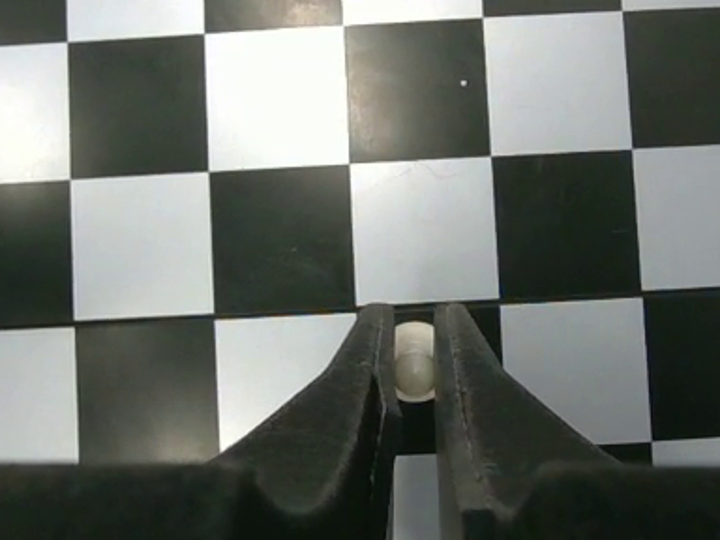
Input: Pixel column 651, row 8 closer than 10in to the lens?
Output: Yep
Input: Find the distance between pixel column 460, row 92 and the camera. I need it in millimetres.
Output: It's roughly 180mm from the lens.
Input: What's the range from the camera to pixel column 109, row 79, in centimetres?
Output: Somewhere near 18.7cm.
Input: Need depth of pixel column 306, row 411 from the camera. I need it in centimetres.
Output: The depth is 9.5cm.
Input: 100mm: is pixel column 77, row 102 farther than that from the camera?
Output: Yep
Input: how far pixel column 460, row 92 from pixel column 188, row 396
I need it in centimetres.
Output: Close to 9.0cm.
